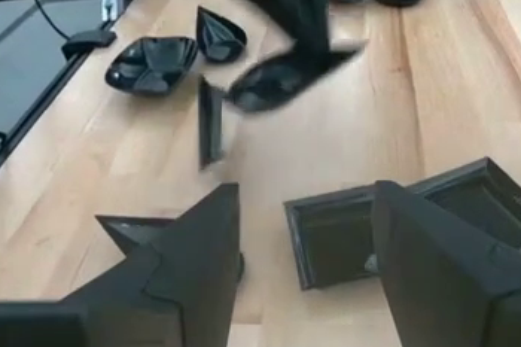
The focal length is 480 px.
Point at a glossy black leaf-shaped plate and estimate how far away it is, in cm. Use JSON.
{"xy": [152, 64], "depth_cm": 44.8}
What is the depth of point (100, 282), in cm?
6.1
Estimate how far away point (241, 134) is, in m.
0.379
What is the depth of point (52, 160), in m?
0.396
